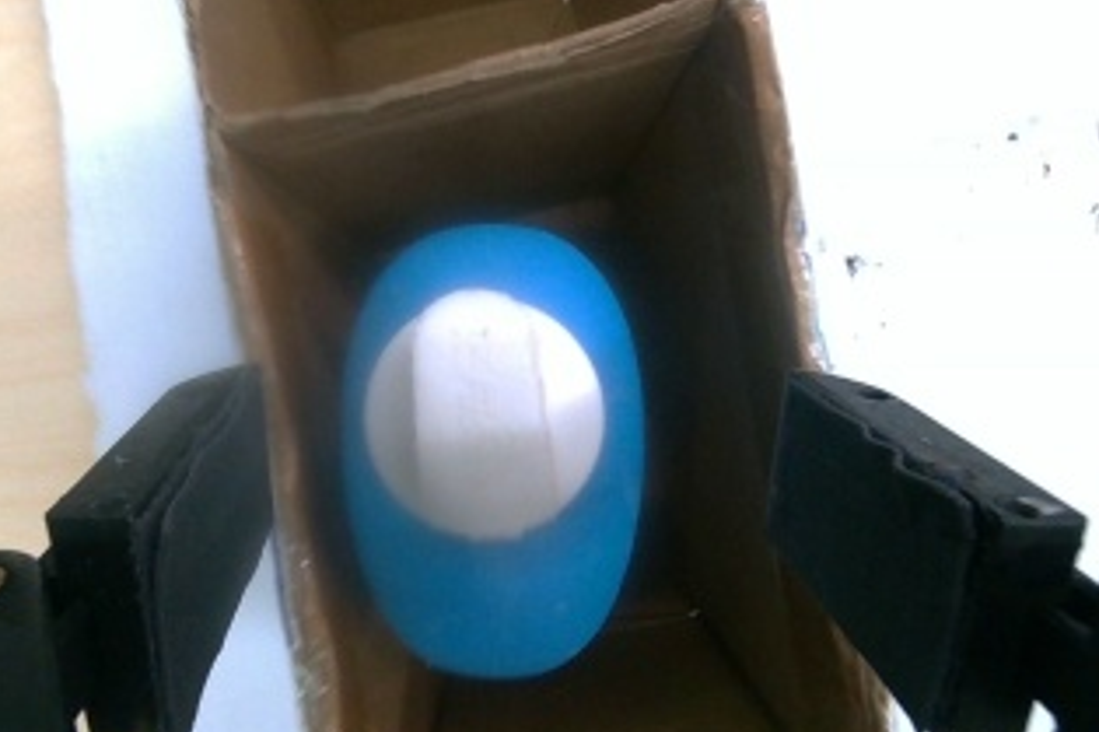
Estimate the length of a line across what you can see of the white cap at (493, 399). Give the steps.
True size ≈ 3.9 cm
Edges: (431, 525), (537, 311)
Apparent size = √((537 − 431)² + (525 − 311)²) = 239 px
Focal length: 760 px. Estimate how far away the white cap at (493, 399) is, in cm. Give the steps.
Distance from the camera = focal length × true size / apparent size = 760 × 3.9 / 239 = 12.4 cm
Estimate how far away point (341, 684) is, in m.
0.141
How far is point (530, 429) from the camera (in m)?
0.123
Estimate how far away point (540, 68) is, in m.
0.130
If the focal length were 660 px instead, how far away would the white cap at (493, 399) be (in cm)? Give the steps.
Distance from the camera = focal length × true size / apparent size = 660 × 3.9 / 239 = 10.8 cm
